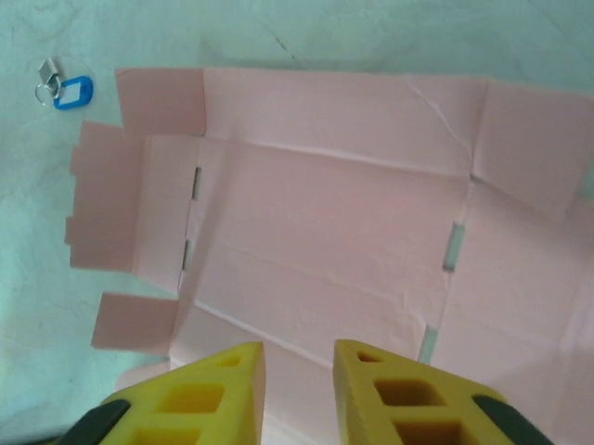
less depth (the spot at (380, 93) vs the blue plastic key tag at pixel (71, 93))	spot at (380, 93)
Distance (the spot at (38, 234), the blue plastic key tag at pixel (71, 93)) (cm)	12.5
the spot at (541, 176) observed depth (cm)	13.4
